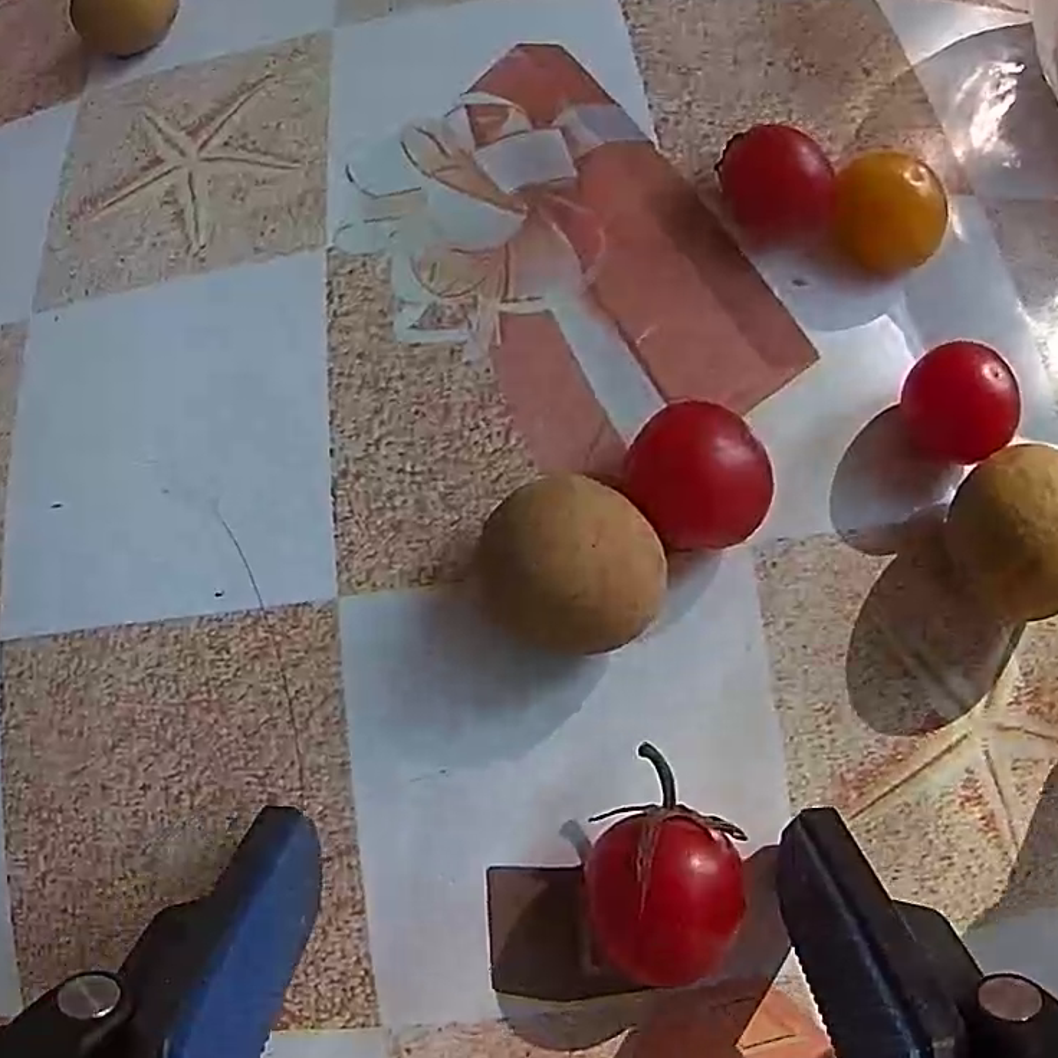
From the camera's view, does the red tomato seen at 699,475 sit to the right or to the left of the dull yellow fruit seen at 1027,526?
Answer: Left
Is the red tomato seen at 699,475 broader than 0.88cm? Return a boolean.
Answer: True
